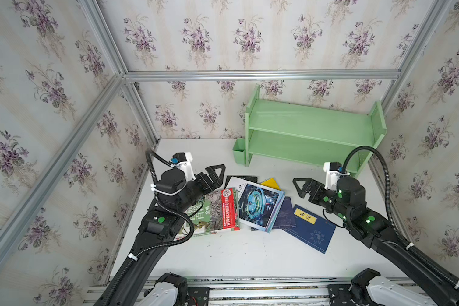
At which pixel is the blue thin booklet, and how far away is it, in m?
(317, 232), 0.892 m
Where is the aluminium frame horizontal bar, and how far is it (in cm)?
(217, 75), 101.8 cm
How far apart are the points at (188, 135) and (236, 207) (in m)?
0.56
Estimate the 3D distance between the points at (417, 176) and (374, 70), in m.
0.50
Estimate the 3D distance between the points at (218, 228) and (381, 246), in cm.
55.0
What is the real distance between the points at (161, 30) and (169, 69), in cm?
15.9
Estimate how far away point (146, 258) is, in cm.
45.8
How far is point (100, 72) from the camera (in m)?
0.84
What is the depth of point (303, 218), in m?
0.93
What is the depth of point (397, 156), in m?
1.05
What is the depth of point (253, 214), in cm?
90.1
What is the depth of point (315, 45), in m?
0.94
